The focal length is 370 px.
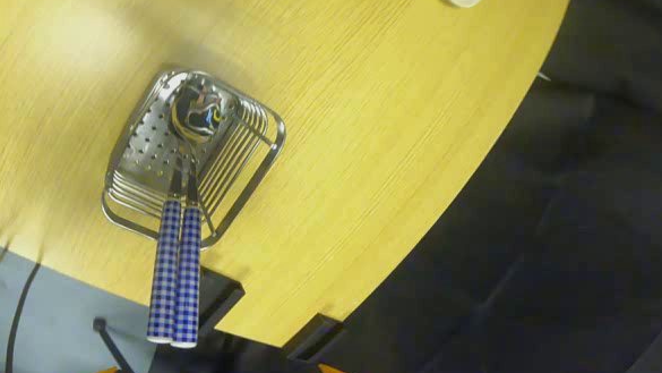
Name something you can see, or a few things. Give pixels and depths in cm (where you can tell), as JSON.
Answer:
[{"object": "wire cutlery holder", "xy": [239, 149]}, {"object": "table", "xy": [307, 92], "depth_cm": 32.0}]

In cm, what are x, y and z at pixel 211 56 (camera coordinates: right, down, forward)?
(-8.7, -12.2, 26.9)

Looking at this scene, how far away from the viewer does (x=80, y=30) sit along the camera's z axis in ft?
0.691

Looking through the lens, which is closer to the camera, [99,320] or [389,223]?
[389,223]

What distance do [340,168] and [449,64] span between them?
0.185 meters

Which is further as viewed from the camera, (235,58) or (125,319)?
(125,319)

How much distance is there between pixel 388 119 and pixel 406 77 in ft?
0.176

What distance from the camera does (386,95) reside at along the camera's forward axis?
359 millimetres

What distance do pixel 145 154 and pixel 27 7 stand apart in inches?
7.00

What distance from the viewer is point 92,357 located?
3.331 ft

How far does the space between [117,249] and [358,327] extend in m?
0.449

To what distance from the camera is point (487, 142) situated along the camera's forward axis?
45.4cm

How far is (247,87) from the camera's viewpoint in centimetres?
29.4

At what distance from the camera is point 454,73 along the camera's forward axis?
385 millimetres

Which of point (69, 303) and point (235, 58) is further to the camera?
point (69, 303)

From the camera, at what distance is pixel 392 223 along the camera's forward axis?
17.29 inches

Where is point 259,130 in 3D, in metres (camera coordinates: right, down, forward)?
(-0.059, -0.056, 0.314)

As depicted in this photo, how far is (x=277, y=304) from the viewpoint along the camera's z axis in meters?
0.423
